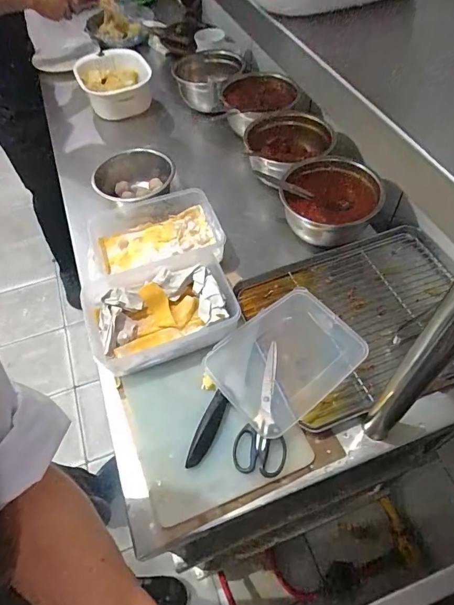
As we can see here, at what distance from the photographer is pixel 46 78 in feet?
4.140

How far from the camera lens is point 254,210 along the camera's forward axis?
0.929m

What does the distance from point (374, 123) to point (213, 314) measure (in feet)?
2.323

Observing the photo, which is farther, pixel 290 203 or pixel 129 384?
pixel 290 203

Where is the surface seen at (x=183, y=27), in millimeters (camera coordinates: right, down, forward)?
(-143, -909, 1351)

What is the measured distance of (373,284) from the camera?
76.7 cm

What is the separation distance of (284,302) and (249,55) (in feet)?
3.032

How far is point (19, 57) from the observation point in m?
1.118

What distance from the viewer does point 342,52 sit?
596 millimetres

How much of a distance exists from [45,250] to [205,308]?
1.531m

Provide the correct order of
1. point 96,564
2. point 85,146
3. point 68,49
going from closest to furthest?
1. point 96,564
2. point 85,146
3. point 68,49

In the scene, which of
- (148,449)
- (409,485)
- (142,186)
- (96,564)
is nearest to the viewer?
(96,564)

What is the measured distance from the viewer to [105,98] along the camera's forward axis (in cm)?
111.6

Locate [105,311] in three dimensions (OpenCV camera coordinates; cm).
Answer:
(-20.8, 1.6, 69.8)

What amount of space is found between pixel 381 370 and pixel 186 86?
884 millimetres

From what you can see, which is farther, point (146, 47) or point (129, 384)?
point (146, 47)

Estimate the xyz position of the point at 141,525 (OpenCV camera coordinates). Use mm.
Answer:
(-115, 299, 549)

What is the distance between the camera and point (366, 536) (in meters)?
1.239

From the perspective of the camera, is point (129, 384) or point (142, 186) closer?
point (129, 384)

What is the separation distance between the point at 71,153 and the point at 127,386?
0.740 m

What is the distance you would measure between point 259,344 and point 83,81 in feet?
3.069

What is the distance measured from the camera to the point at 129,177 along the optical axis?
0.946 meters

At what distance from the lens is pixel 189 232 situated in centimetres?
84.2
